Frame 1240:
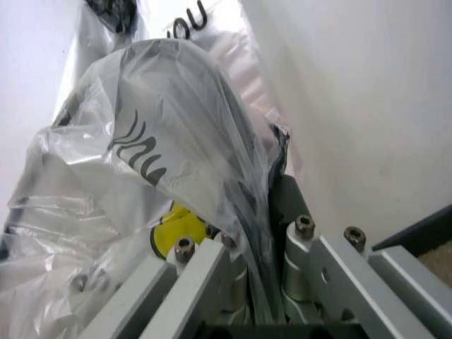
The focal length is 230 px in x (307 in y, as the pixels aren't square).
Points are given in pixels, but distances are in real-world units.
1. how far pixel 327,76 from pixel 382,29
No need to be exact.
about 103 mm
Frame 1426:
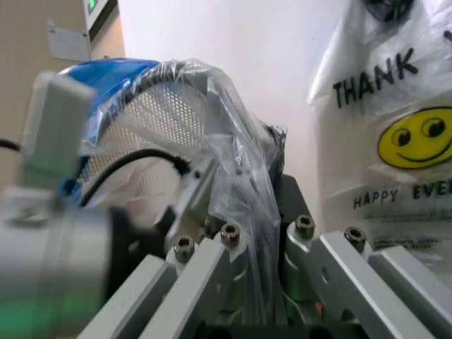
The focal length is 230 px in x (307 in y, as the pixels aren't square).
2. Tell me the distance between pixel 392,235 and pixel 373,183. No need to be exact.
about 66 mm
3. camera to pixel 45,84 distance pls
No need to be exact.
about 120 mm
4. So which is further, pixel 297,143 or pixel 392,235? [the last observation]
pixel 297,143
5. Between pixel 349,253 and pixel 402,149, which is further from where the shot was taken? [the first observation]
pixel 402,149
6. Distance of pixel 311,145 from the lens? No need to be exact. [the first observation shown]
about 424 mm
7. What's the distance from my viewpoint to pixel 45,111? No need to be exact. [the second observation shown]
about 122 mm
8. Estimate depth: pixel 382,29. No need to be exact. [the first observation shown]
about 381 mm
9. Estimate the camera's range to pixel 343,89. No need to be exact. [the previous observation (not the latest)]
about 401 mm
